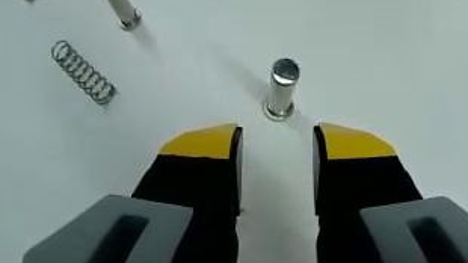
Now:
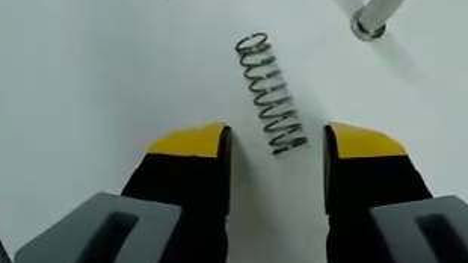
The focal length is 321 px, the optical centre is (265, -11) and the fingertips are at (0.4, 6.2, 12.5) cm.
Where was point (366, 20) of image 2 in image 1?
[273, 106]
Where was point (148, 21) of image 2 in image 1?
[96, 134]
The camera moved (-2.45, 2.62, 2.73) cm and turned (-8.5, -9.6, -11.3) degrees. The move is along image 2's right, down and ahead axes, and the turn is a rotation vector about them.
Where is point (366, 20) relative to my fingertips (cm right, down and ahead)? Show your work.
Same point in image 1: (273, 106)
Lens distortion: too large to triangulate
Depth ≈ 14.2 cm
Right of the camera = (x - centre x) × depth / focal length = (366 - 265) × 14.2 / 321 = 4.5 cm
Down from the camera = (y - centre y) × depth / focal length = (20 - (-11)) × 14.2 / 321 = 1.4 cm
Offset = (right, down, depth) - fingertips = (4.5, 1.4, 14.2) - (0.4, 6.2, 12.5) = (4.1, -4.8, 1.7) cm
Between the fingers? no
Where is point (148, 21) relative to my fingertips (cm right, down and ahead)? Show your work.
Same point in image 1: (96, 134)
Lens distortion: too large to triangulate
Depth ≈ 15.1 cm
Right of the camera ≈ -5.8 cm
Down from the camera ≈ 1.6 cm
Offset = (right, down, depth) - fingertips = (-5.8, 1.6, 15.1) - (0.4, 6.2, 12.5) = (-6.2, -4.6, 2.6) cm
Between the fingers? no
